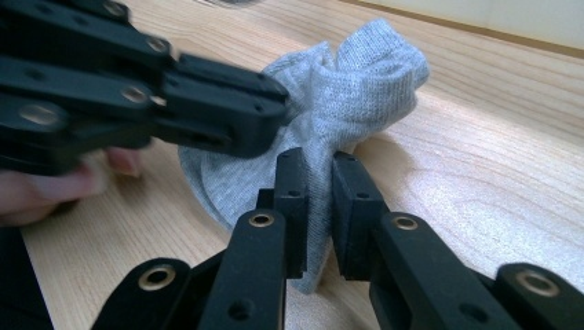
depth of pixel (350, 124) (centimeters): 9
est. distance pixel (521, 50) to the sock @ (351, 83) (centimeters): 10
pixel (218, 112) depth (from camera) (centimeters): 9
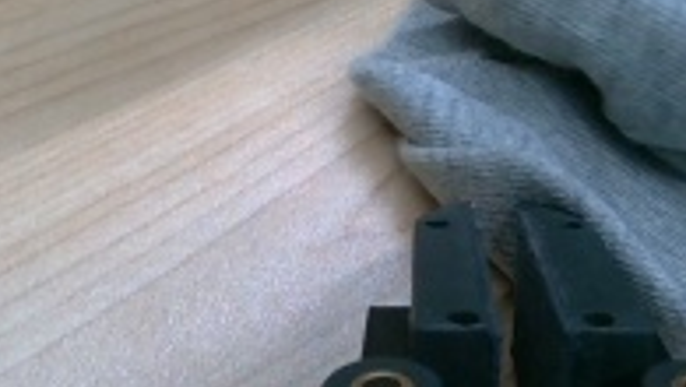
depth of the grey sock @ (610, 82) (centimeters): 10
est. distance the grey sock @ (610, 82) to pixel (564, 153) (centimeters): 1
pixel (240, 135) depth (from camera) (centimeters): 13
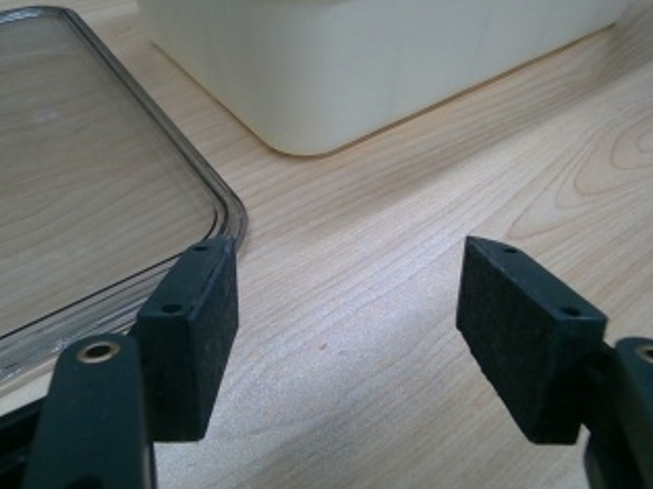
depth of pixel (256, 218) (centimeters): 18
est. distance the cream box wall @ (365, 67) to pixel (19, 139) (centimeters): 17
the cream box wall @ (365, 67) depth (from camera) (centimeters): 19
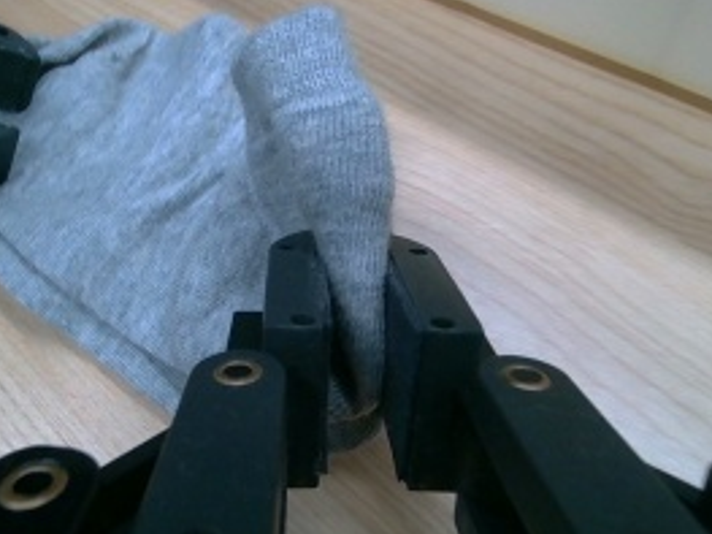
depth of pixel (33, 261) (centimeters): 13
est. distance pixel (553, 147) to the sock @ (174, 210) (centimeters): 9
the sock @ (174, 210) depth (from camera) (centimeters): 13
